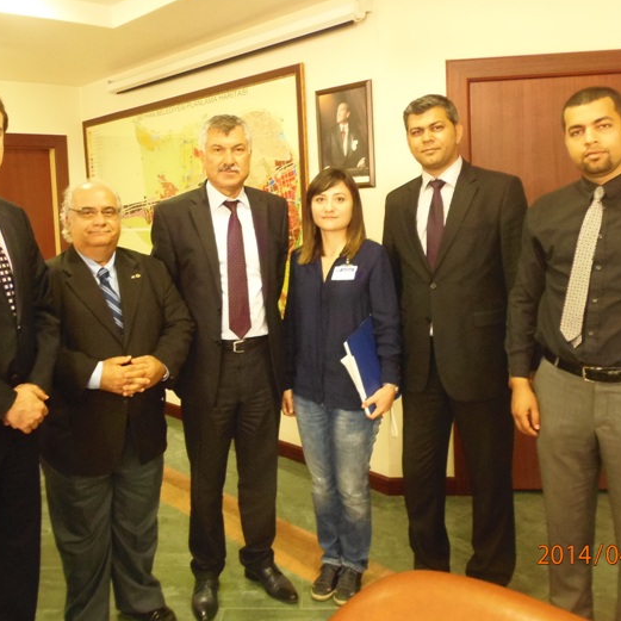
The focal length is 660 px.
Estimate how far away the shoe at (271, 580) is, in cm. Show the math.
Edge pixels: (248, 565), (297, 603)
True size across the view ≈ 23.6 cm
Size in pixels = sqrt((297 - 248)^2 + (603 - 565)^2) = 62 px
Depth = focal length * true size / size in pixels = 660 * 23.6 / 62 = 251.2 cm
